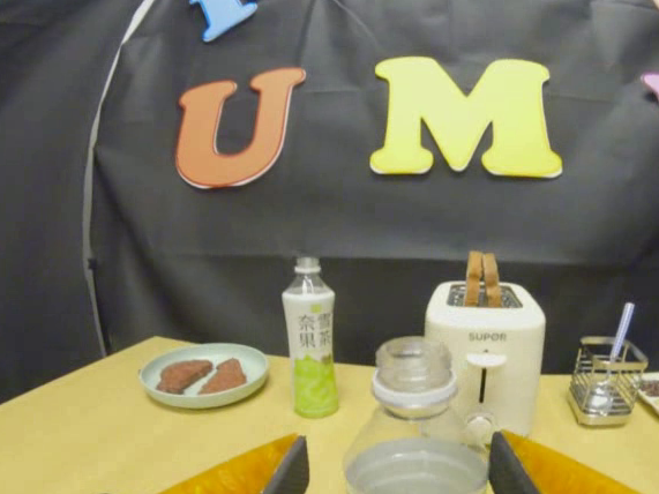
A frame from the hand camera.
Which of the two, pixel (x=522, y=253) or the toaster located at (x=486, y=337), is further from the camera? Pixel (x=522, y=253).
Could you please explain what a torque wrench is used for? A torque wrench is used to tighten a nut or bolt to a specific torque.
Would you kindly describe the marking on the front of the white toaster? The front of the toaster is marked with the brand name SUPOR.
What's the distance to the plate located at (x=203, y=375) from the camera position? ~55.6cm.
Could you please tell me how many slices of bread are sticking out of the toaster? There are two slices of bread sticking out of the toaster.
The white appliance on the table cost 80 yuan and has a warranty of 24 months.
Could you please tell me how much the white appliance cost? The white appliance cost 80 yuan.
quick check: pixel (x=344, y=245) or pixel (x=470, y=338) closer to cam? Pixel (x=470, y=338).
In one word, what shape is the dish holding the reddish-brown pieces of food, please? Round
What's the straight distance from the plate located at (x=203, y=375) over to the toaster located at (x=486, y=337)? ~45.0cm.
